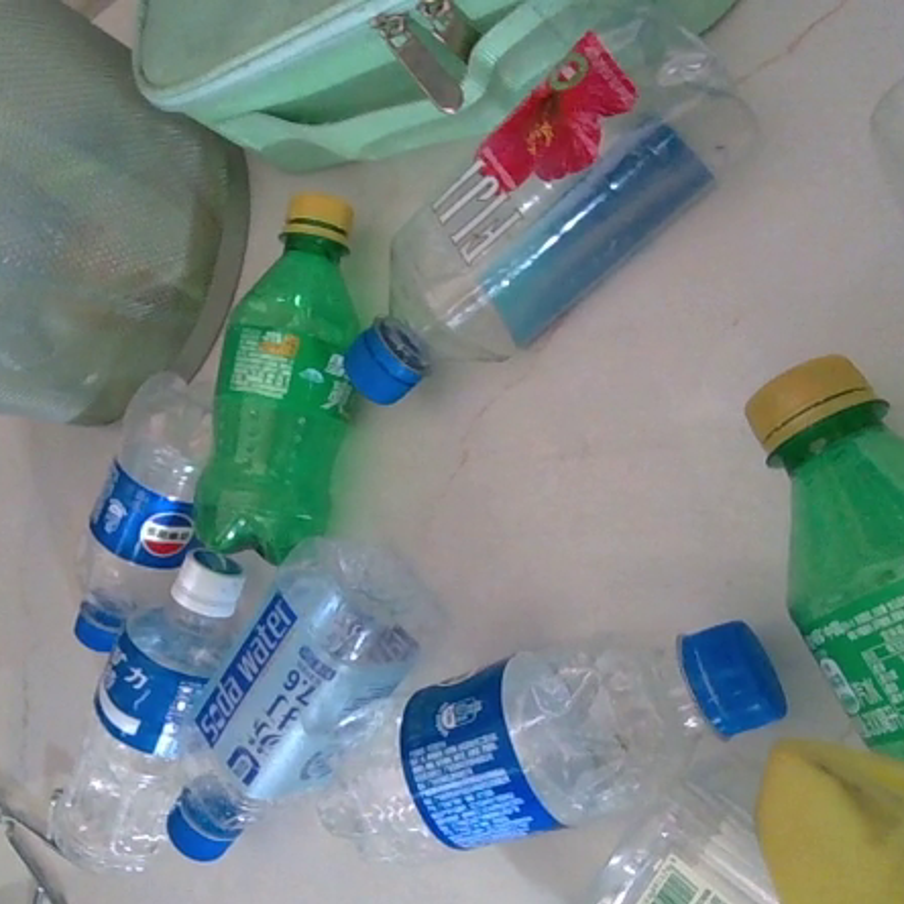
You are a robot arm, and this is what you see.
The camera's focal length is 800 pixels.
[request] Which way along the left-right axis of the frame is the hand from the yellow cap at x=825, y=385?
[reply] left
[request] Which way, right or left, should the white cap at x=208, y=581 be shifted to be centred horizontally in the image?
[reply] right
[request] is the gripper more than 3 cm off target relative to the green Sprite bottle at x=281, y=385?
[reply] yes
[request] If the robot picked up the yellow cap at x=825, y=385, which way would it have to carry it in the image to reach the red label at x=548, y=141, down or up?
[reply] up
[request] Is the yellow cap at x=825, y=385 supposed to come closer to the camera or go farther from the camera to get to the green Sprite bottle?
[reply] farther
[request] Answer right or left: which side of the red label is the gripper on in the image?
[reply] left
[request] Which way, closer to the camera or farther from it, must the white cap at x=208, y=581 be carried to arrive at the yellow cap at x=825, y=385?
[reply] closer
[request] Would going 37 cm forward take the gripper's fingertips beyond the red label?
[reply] yes
